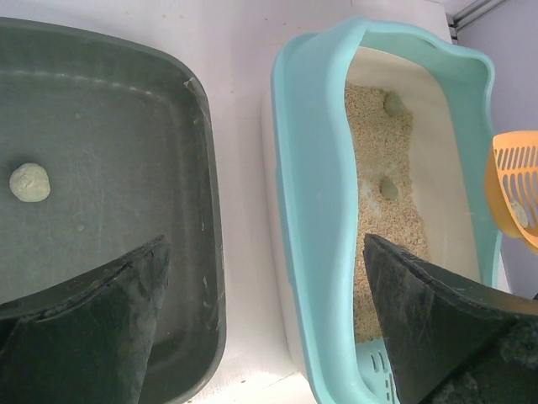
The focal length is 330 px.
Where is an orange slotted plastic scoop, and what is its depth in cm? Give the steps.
Position in the image: (510, 183)
Edges: (511, 132), (511, 236)
Size in pixels = 236 − 132 = 104 px
Real size ≈ 10.0 cm
Distance = focal length × real size / size in pixels = 330 × 10.0 / 104 = 31.7 cm
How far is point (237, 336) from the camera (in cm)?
39.0
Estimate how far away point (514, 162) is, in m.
0.31
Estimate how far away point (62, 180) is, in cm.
32.8
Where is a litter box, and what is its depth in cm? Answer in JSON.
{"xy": [441, 80], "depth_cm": 49.4}
